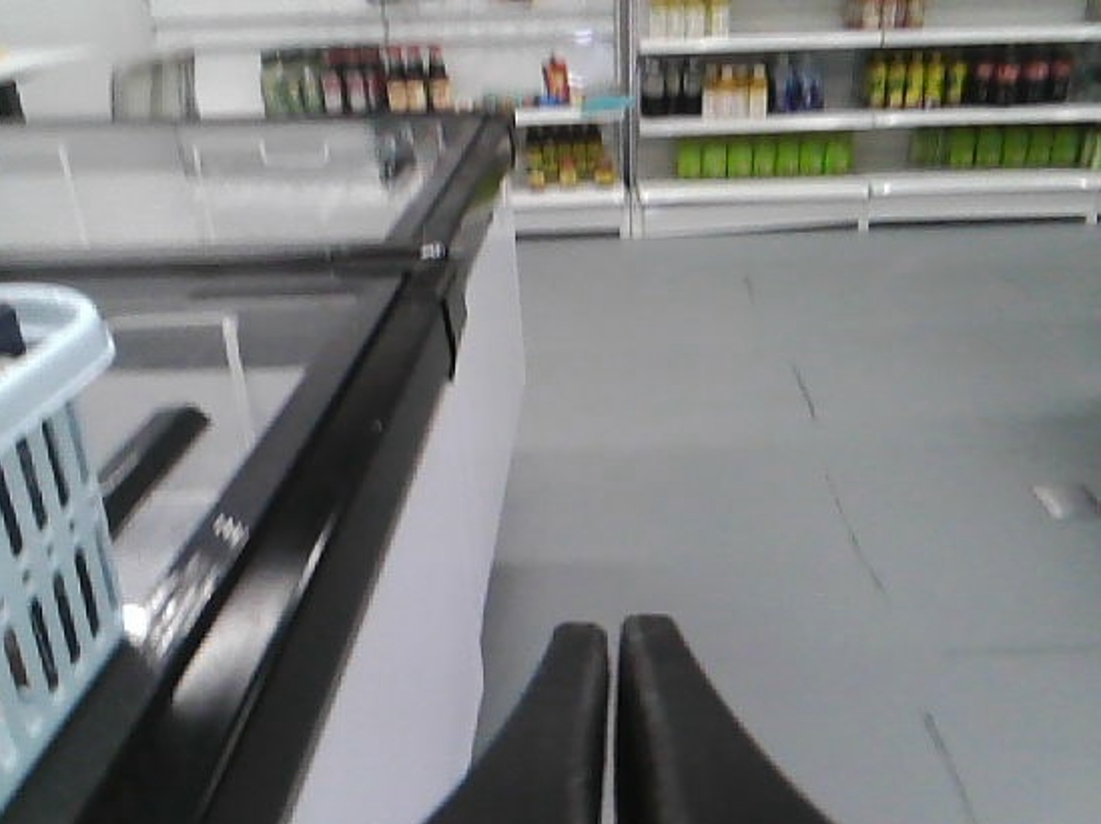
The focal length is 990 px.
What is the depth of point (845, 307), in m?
3.144
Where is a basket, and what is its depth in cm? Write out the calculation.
Location: (45, 502)
Edge pixels: (59, 287), (59, 728)
Span in pixels = 728 - 287 = 441 px
Real span ≈ 16.7 cm
Distance from the camera = focal length × real span / span in pixels = 990 × 16.7 / 441 = 37.5 cm
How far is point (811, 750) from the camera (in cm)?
146.9
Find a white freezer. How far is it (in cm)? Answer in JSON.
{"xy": [426, 582], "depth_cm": 84.3}
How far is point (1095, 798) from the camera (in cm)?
138.5
